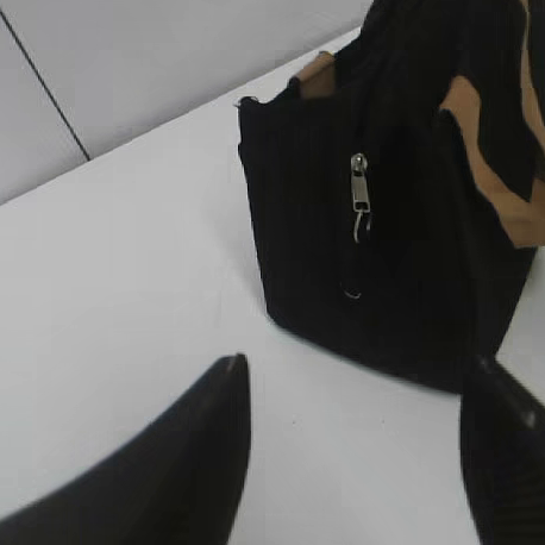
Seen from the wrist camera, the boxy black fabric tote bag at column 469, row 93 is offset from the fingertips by 2.1 inches right.
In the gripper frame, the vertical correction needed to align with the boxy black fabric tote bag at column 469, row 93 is 1.7 inches up.
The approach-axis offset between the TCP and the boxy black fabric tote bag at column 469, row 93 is 6.9 inches.
